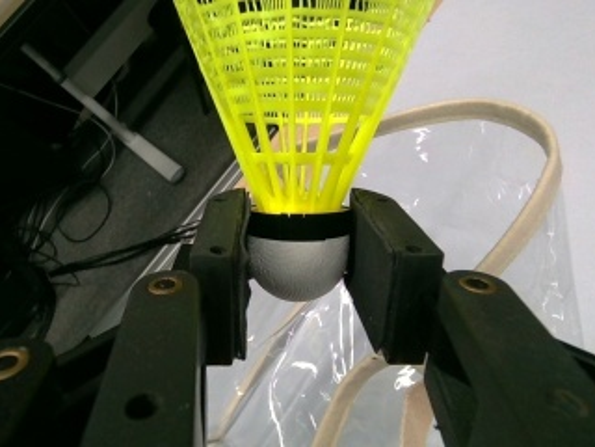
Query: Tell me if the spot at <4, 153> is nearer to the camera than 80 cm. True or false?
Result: false
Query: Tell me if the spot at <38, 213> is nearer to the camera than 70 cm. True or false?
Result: false
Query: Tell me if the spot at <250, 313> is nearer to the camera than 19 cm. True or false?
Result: false
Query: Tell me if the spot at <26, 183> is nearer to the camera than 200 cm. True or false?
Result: true
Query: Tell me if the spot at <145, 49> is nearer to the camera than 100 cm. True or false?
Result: false
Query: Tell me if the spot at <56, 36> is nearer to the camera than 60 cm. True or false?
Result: false
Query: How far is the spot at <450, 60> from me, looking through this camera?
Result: Estimated at 44 cm.
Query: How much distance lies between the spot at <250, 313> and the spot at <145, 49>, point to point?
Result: The distance is about 191 cm.
